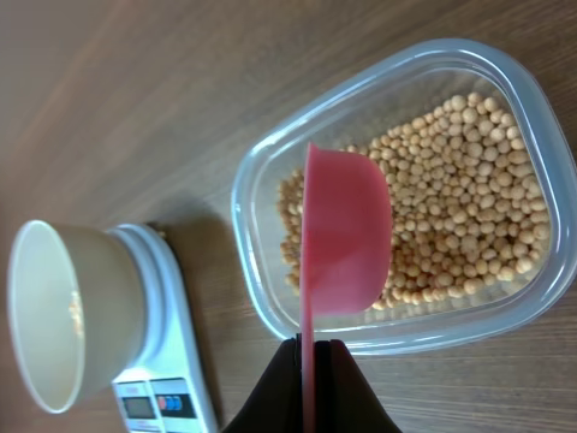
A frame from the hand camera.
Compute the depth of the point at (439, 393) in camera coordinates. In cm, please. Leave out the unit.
22.2
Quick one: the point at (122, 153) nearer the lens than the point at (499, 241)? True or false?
false
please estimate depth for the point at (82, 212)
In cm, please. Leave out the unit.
54.1
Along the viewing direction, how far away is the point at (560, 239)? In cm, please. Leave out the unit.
12.2
